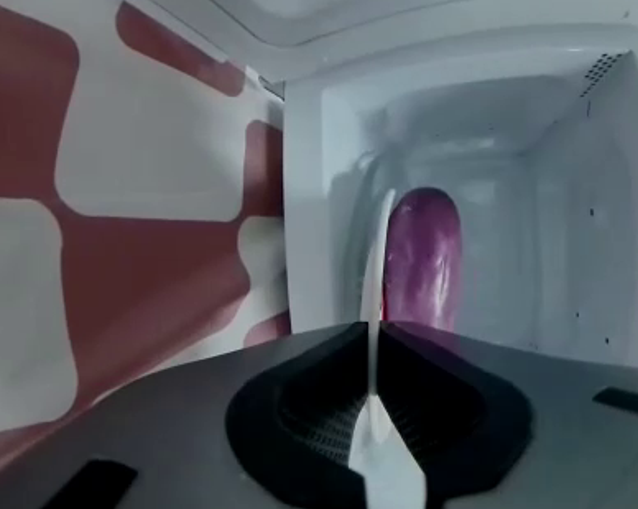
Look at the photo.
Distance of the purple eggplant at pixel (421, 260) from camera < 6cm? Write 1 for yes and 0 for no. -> 0
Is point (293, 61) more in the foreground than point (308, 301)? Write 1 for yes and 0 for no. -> 1
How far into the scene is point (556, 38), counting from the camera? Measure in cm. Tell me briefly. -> Approximately 5.4cm.
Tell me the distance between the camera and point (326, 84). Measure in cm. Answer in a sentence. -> The depth is 12.6cm.
